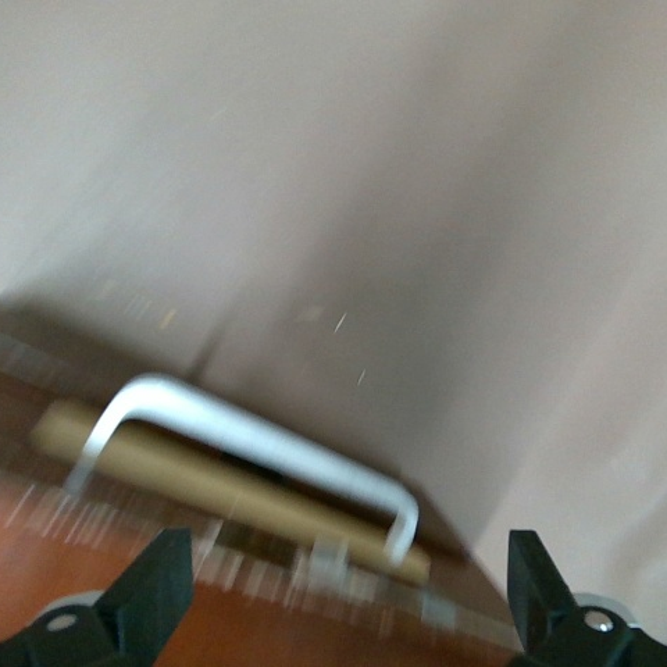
what move, relative to the hand itself, reaches the white bar handle at [263, 442]
I need it in centimetres. Just the number. Count right and down and forward as positive.
-5.1, -0.1, +10.8
What is the separation between the fingertips and the thin pale wood strip at [216, 480] (centimetres)? Just the number.
10.2
